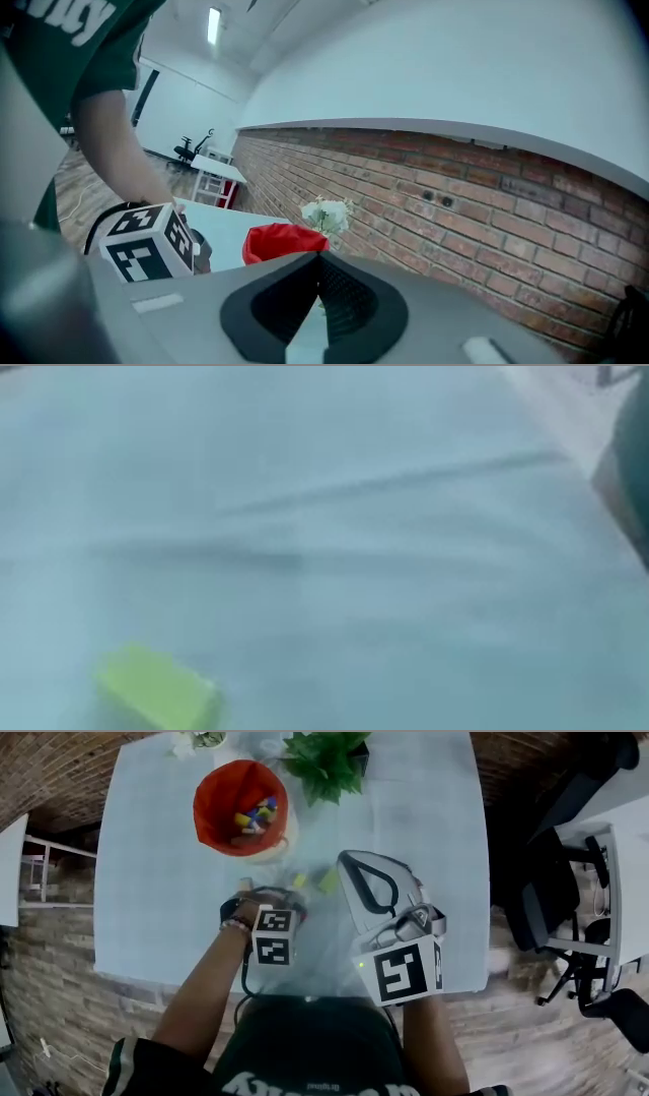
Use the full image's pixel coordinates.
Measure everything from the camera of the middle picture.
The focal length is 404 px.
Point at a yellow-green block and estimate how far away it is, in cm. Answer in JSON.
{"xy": [155, 695], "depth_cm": 18.2}
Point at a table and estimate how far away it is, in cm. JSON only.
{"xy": [246, 499], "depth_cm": 26.7}
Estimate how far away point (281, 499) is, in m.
0.27
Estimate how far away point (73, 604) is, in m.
0.23
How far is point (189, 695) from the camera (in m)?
0.18
